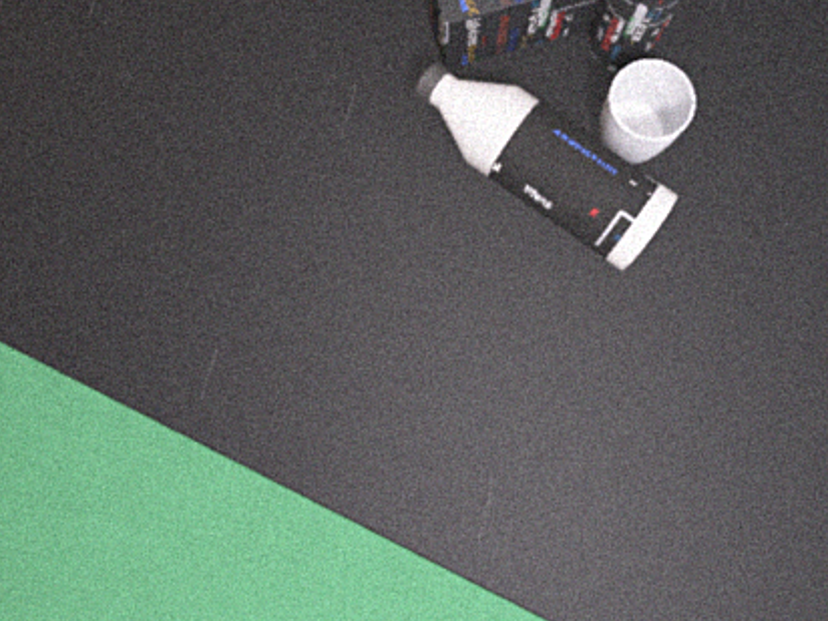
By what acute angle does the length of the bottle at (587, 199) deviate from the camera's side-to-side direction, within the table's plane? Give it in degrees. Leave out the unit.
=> 36
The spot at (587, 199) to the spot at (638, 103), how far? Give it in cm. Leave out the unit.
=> 12
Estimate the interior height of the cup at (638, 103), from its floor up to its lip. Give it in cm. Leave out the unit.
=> 7
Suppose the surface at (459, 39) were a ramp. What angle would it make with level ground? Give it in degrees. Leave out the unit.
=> 90
